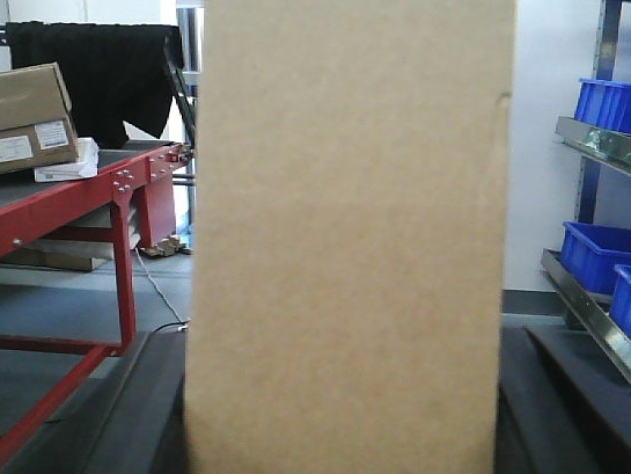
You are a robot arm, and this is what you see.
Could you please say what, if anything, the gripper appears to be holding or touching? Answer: It appears to be holding a large, flat-faced item with a plain surface, between the dark shapes at the bottom of the view.
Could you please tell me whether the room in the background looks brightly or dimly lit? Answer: The room looks brightly lit, with pale, well-lit walls.
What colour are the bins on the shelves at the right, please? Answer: They are blue.
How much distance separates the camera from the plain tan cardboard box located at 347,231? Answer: 0.078 meters
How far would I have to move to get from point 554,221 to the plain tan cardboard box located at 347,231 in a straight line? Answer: 2.411 meters
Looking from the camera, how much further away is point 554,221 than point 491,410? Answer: 2.209 meters
